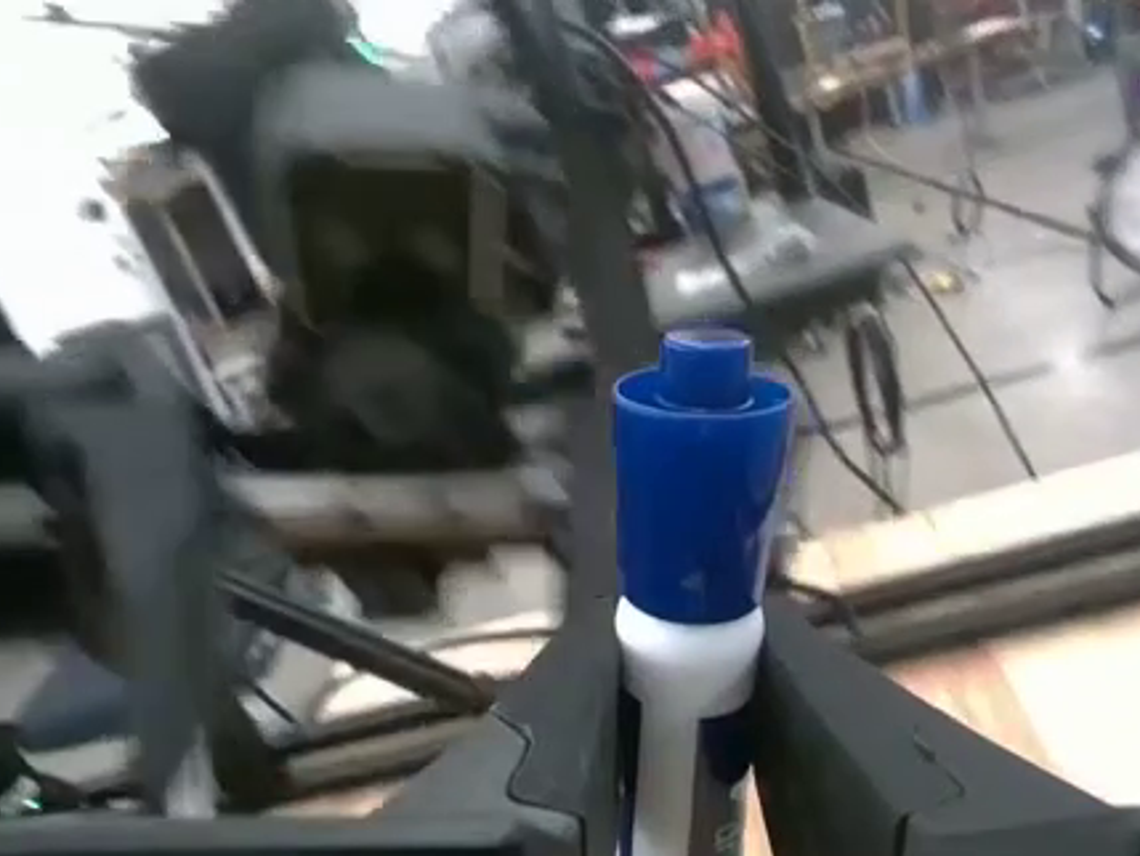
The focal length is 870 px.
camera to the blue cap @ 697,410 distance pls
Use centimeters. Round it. 8cm from the camera.
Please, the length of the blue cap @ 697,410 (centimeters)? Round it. 3cm, roughly.
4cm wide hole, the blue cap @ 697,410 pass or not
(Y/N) Y
